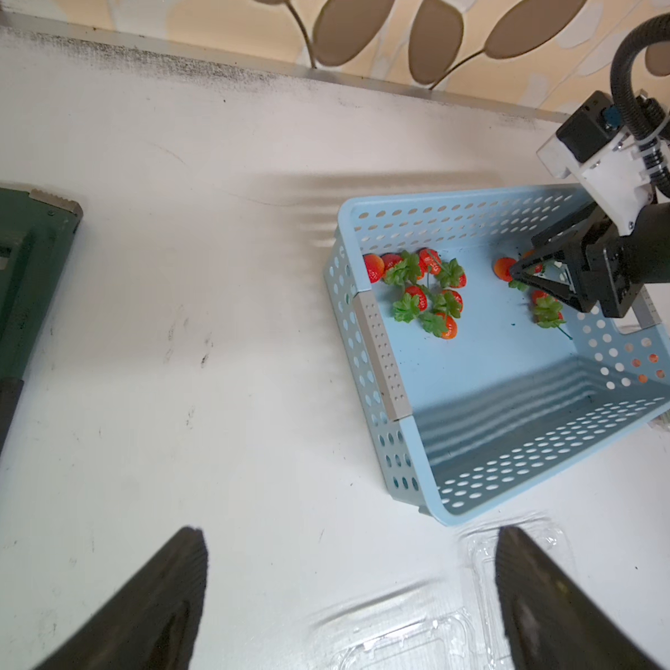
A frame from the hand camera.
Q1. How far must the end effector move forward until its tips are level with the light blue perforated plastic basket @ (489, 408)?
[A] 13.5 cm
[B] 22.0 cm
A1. B

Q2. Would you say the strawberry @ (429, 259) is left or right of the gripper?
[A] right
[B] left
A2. A

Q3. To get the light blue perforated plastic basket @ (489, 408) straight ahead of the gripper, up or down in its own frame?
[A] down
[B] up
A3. A

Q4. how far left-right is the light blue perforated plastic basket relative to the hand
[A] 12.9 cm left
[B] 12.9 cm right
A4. B

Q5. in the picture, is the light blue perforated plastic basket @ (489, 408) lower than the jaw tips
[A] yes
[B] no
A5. B

